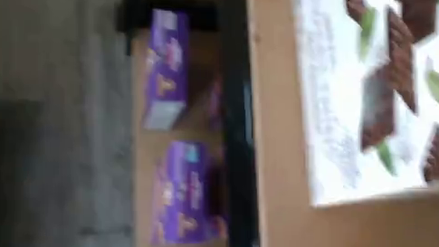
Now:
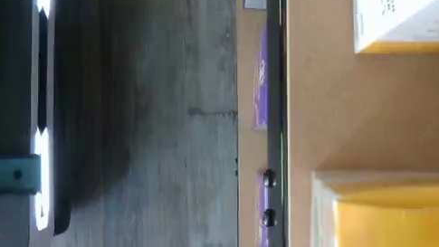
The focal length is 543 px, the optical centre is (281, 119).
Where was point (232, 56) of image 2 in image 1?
[127, 174]
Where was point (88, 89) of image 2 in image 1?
out of view
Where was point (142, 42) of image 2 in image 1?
[33, 164]
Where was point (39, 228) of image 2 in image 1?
out of view
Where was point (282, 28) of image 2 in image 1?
[254, 188]
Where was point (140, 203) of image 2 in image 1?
out of view
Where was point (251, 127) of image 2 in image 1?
[149, 244]
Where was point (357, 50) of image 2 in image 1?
[315, 205]
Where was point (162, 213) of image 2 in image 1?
out of view
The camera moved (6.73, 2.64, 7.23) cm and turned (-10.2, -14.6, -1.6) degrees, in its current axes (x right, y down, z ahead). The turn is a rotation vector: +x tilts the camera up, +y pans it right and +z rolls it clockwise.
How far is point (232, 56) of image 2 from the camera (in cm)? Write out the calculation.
Same point in image 1: (127, 174)
Lens distortion: small
Corrected for the turn = (127, 174) rotated by (10.2, 14.6, 1.6) degrees = (270, 74)
Parallax in x = 270 - 232 = 38 px
Pixels from centre = 270 - 281 = -11 px
Depth = (focal length * move right - pixels from centre * move ahead) / parallax = (543 * 6.73 - (-11) * 7.23) / 38 = (3654.39 - (-79.53)) / 38 = 3733.92 / 38 = 98.3 cm
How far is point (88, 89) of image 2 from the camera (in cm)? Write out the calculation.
Same point in image 1: out of view, so can't triangulate
Estimated depth ≈ 94.5 cm
